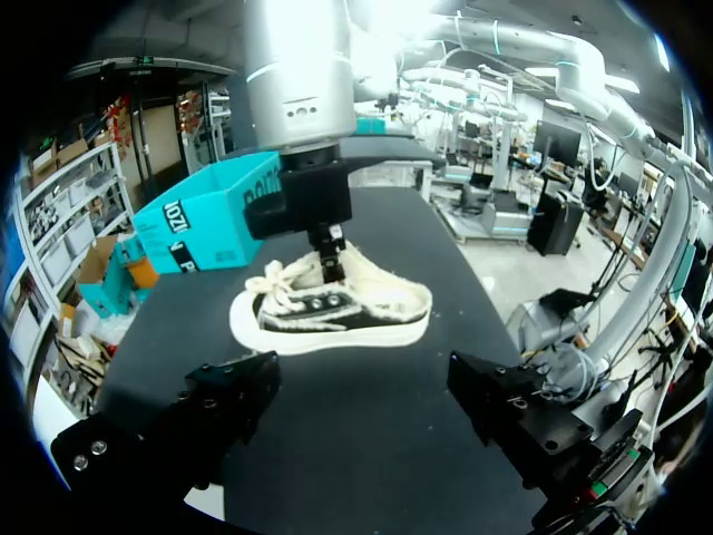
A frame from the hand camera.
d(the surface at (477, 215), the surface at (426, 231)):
1.87 meters
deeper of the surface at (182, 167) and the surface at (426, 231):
the surface at (182, 167)
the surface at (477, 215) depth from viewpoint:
2.05 meters
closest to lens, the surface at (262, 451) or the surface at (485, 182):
the surface at (262, 451)
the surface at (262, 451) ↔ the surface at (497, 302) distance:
1.44 meters
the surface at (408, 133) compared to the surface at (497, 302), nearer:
the surface at (497, 302)
